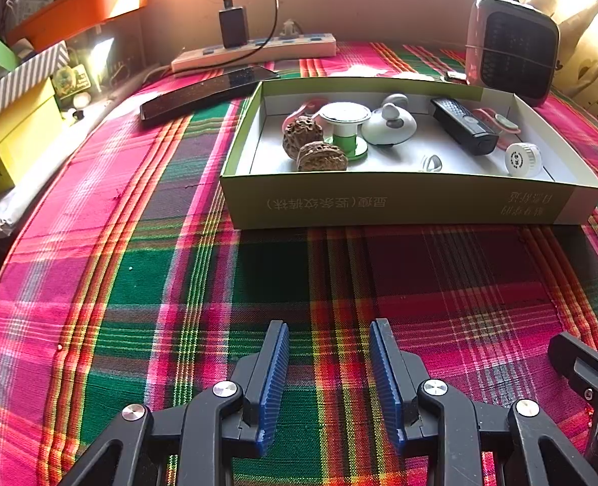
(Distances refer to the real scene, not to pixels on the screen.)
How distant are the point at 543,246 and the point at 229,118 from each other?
0.894 ft

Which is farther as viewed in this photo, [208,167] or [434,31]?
[434,31]

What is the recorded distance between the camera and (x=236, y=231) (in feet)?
0.556

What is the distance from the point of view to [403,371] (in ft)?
0.267

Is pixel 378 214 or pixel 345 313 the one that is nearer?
pixel 345 313

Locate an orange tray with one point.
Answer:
(80, 9)

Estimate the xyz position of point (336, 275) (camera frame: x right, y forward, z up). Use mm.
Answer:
(18, 146, -15)

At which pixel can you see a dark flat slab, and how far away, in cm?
(207, 91), 30.0 cm

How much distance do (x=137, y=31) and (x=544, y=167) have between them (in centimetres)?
68.5

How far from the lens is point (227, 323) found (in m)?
0.134

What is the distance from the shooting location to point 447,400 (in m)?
0.067

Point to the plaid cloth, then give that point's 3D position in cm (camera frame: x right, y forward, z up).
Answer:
(277, 290), at (-1.0, 14.3, -2.2)

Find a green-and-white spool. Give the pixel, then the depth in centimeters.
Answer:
(345, 126), 18.6 centimeters

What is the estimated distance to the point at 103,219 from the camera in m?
0.191

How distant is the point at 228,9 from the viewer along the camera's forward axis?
0.359 m

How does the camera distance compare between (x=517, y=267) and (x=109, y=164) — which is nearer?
(x=517, y=267)

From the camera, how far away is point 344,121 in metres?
0.179

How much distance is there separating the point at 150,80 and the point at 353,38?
1.241 ft

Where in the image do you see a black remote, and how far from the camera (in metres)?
(464,124), 0.196 metres

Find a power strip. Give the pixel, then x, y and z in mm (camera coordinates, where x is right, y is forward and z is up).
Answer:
(255, 51), at (-68, 386, 276)

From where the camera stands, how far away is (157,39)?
491 mm

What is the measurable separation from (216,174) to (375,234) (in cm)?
11.8

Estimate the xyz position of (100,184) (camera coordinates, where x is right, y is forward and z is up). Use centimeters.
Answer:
(-17.1, 22.3, 5.0)
